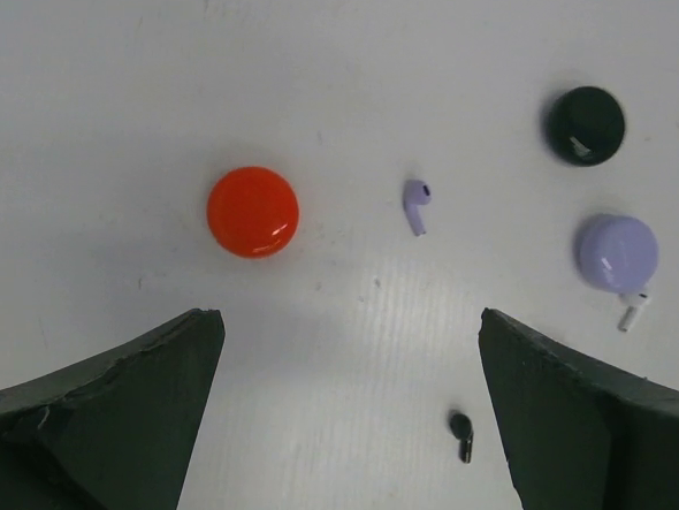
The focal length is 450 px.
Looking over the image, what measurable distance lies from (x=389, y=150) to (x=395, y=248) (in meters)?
0.06

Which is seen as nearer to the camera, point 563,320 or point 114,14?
point 114,14

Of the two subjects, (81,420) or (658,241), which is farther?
(658,241)

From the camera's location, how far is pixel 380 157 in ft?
0.88

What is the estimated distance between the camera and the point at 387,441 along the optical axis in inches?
10.60

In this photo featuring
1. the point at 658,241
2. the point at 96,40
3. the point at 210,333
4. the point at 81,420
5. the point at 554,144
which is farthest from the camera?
the point at 658,241

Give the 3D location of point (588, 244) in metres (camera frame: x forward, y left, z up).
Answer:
(0.277, -0.155, 0.006)

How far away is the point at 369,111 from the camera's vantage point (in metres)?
0.27

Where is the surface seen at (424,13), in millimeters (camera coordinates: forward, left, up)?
(271, -51, 145)

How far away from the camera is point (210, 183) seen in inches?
9.88

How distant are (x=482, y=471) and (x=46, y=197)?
299 mm

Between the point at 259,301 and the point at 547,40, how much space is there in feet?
0.80

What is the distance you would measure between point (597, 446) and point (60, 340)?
0.829 ft

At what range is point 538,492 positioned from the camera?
100 mm

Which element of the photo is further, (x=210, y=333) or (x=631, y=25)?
(x=631, y=25)

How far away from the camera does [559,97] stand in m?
0.29

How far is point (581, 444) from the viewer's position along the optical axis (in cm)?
8.1

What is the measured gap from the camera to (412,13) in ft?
0.89

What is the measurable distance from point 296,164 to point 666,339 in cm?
27.6

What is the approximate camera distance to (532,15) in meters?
0.28

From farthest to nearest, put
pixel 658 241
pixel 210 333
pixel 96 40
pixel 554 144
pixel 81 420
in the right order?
pixel 658 241
pixel 554 144
pixel 96 40
pixel 210 333
pixel 81 420

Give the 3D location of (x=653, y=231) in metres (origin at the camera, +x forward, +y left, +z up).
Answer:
(0.299, -0.212, 0.016)

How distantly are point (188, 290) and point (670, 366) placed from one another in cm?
32.1
